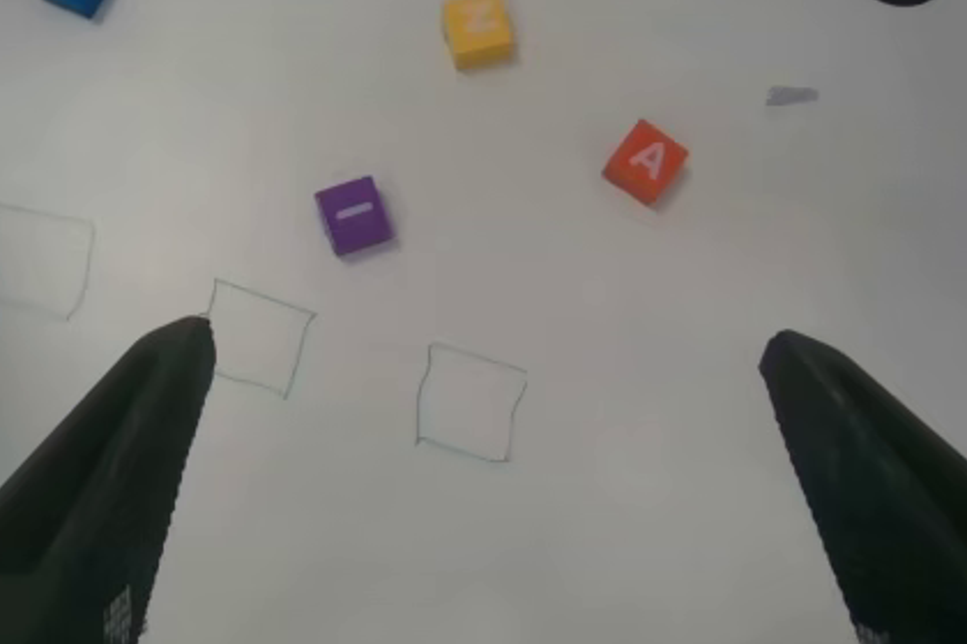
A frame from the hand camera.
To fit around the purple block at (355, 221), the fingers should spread 3.0 centimetres.
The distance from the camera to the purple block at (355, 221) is 36.0 centimetres.
